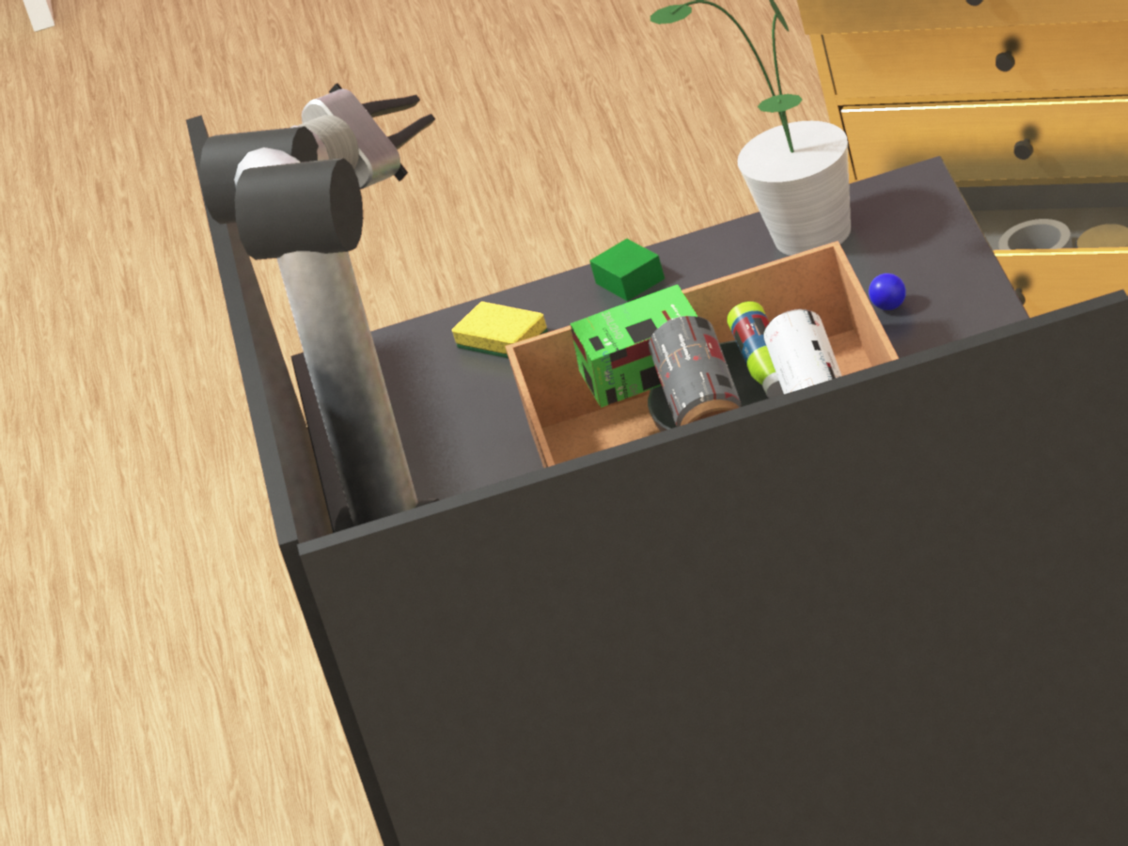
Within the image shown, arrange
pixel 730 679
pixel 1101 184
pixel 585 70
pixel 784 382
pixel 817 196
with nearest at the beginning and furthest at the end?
pixel 730 679 < pixel 784 382 < pixel 817 196 < pixel 1101 184 < pixel 585 70

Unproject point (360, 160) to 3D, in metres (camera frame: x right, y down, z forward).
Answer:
(-0.224, -0.289, 4.491)

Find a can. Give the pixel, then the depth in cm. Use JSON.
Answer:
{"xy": [800, 350], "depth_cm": 447.4}

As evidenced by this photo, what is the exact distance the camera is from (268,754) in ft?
18.13

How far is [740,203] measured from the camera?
6.40 metres

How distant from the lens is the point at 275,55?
7191mm

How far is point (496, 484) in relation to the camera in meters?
4.02

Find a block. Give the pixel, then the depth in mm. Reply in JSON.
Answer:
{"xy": [627, 269], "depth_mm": 4899}

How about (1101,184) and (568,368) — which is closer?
(568,368)

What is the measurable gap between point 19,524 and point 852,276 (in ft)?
6.38

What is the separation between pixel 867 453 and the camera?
13.325 feet

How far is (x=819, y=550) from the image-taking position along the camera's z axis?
4112 mm

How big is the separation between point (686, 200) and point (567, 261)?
223 mm

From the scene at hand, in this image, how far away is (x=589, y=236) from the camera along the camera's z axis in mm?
6432

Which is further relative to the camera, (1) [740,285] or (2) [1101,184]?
(2) [1101,184]

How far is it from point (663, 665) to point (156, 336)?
8.186 feet

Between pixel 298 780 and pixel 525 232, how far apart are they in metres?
1.32

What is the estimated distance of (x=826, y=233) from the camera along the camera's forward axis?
487.3 cm

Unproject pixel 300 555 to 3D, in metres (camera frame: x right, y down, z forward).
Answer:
(-0.259, 0.130, 4.005)
